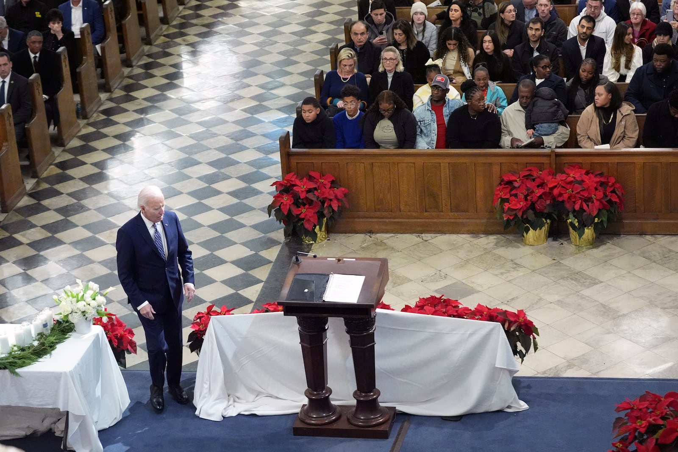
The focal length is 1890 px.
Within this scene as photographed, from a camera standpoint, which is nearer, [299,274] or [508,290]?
[299,274]

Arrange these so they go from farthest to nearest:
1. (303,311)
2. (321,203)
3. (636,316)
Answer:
(321,203)
(636,316)
(303,311)

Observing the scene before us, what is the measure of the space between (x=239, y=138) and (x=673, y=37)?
4647mm

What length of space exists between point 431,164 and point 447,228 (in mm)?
638

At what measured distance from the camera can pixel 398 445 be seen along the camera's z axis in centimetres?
993

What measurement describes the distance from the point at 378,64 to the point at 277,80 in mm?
4383

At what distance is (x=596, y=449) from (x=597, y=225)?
5299 millimetres

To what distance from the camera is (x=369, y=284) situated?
32.2 ft

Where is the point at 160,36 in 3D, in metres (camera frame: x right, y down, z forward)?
(-2.40, -2.55, 25.48)

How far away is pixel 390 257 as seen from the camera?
1523cm

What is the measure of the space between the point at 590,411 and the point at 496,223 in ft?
17.4

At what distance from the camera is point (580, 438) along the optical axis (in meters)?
9.94

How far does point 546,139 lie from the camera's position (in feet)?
51.7

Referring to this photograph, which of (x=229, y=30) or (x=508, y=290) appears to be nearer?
(x=508, y=290)

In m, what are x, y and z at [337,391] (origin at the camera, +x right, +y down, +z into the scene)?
(-0.01, 0.94, 10.73)

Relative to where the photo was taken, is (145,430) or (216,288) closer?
(145,430)

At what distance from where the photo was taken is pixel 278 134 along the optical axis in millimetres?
19859

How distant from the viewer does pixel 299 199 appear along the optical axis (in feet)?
51.1

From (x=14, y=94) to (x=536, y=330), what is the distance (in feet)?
28.7

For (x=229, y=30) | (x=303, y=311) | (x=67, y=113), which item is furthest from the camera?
(x=229, y=30)

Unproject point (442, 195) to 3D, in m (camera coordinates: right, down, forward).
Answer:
(0.86, -0.26, 15.66)

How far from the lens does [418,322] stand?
33.9 ft

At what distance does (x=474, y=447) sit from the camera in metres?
9.93
